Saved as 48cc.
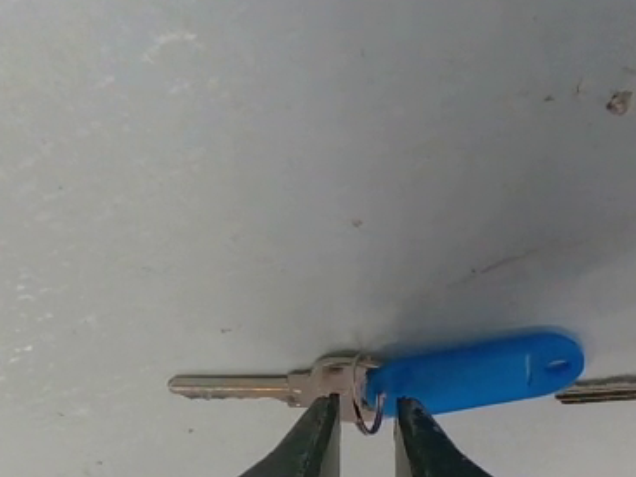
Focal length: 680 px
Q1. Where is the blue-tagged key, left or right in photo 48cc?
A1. right

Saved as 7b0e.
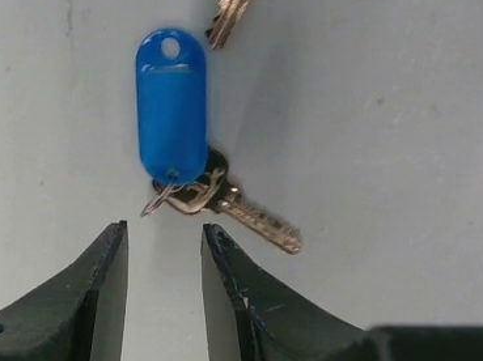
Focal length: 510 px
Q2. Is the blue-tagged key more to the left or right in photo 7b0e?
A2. left

